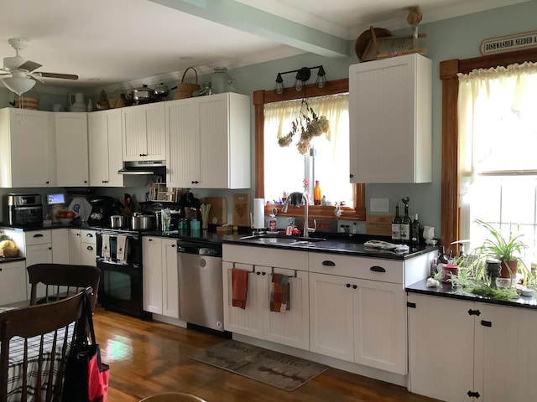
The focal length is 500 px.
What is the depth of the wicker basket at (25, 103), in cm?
593.4
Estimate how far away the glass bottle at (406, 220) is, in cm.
388.3
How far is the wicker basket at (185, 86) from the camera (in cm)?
516.4
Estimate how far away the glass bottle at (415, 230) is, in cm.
385.3
